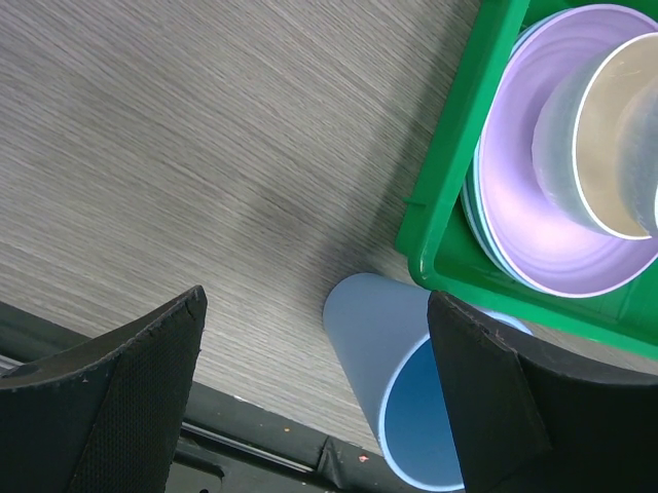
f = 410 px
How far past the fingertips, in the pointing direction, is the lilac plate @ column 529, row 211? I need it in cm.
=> Still 13.0 cm.
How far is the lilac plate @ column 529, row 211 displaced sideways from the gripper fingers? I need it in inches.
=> 6.0 in to the right.
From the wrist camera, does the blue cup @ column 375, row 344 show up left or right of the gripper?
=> Right!
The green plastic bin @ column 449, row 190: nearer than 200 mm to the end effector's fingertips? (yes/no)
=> Yes.
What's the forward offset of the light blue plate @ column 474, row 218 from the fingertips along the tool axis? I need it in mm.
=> That'd be 107 mm.
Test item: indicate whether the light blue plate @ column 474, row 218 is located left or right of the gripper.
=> Right for the light blue plate @ column 474, row 218.
